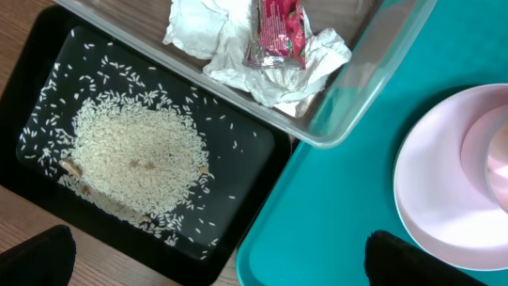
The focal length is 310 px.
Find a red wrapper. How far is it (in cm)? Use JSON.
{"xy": [275, 50], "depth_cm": 25.7}
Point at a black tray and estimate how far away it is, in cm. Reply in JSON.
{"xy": [194, 271], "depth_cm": 33.0}
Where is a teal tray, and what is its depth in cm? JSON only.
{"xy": [330, 204], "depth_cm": 32.5}
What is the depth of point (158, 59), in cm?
23.8
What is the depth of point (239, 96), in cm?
25.9
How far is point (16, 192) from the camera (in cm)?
31.2
